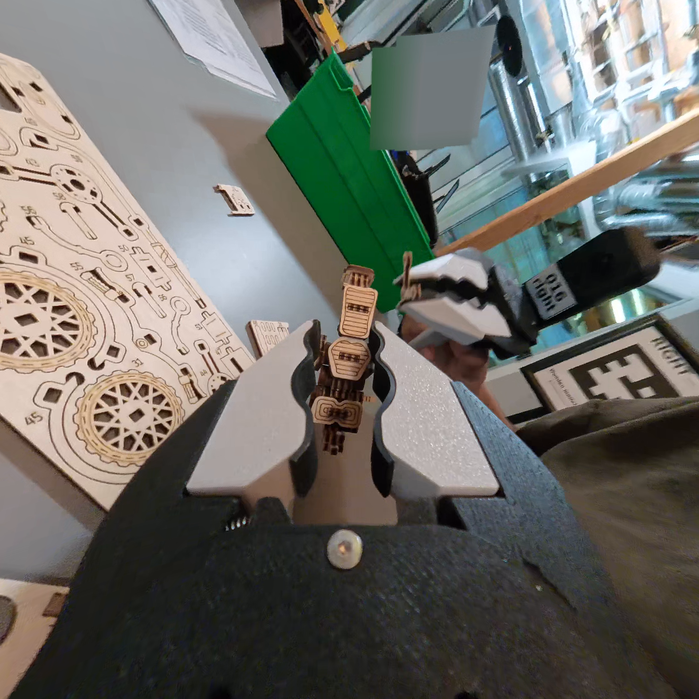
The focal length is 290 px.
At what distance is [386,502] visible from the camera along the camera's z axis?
232 mm

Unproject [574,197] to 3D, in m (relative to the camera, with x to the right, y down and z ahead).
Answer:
(1.762, -1.189, 2.295)

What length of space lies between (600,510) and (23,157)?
0.38 meters

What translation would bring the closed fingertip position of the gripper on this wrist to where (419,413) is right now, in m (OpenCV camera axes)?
(0.020, 0.032, -0.070)

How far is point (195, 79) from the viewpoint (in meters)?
0.24

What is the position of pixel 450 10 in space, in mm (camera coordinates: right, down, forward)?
(311, -1043, 902)

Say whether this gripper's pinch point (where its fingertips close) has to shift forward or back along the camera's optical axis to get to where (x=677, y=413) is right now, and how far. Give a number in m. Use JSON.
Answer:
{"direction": "forward", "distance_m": 0.113}

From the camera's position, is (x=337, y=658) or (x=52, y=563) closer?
(x=337, y=658)

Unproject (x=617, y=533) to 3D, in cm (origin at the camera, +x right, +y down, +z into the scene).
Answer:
(18.7, 12.9, 20.5)

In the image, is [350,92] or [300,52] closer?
[350,92]

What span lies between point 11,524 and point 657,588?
0.957ft

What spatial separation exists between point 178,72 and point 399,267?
0.911 feet

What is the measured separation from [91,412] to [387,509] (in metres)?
0.21

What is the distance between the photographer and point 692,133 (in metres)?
2.00

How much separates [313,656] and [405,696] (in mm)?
12

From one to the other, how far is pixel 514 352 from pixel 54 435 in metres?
0.24

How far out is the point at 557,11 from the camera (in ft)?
10.03

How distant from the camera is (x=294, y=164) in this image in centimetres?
33.8

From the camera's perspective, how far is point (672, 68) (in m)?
2.50

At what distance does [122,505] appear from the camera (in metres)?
0.06

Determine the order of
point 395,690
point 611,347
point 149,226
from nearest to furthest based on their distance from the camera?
point 395,690 → point 149,226 → point 611,347

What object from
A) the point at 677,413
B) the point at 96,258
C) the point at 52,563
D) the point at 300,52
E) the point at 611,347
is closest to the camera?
the point at 52,563

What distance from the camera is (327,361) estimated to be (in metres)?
0.13

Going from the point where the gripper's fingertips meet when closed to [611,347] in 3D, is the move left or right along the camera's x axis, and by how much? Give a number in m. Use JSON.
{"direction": "right", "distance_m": 0.621}

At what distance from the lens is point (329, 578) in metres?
0.05

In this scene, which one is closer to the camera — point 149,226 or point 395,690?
point 395,690

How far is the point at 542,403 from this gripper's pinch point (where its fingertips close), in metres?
0.76
